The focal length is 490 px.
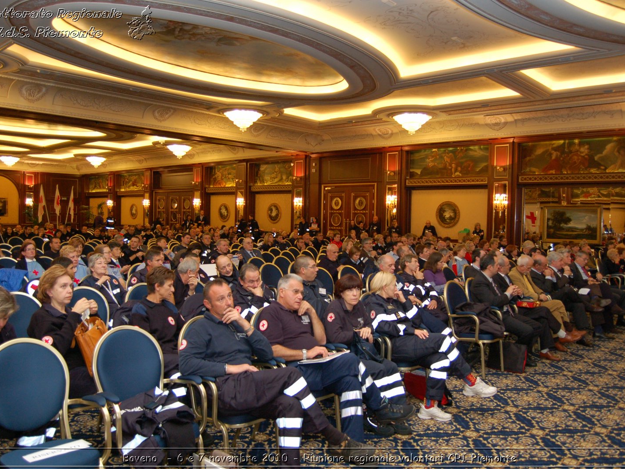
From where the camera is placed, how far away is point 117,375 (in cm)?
310

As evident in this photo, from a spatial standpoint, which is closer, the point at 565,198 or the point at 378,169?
the point at 565,198

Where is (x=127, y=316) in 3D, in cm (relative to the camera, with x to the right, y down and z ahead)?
(-147, 65, 390)

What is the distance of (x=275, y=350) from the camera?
3669 mm

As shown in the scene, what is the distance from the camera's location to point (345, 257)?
8.53 metres

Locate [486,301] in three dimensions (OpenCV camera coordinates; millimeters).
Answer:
(2047, 785, 5708)

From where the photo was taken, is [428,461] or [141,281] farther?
[141,281]

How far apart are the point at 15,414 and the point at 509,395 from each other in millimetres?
4214

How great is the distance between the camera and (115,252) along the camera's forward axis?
7.56 meters

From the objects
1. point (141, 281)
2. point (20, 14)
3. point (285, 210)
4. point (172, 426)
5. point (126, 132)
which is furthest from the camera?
point (285, 210)

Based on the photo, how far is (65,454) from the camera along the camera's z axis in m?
2.42

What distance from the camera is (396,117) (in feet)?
43.8

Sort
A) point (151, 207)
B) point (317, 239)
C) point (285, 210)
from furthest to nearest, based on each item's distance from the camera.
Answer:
point (151, 207)
point (285, 210)
point (317, 239)

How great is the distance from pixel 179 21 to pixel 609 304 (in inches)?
318

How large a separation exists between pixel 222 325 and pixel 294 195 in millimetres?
17051

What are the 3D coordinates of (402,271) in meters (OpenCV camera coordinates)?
(1.13, 0.46, 6.09)

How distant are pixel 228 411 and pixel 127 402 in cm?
61

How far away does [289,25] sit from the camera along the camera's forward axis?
7561mm

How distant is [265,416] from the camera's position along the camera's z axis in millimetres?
3108

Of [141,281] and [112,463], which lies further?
[141,281]

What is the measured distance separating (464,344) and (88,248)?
26.5 ft

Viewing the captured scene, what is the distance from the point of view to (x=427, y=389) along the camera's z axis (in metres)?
4.26

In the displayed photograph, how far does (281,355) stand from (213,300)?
0.68 m
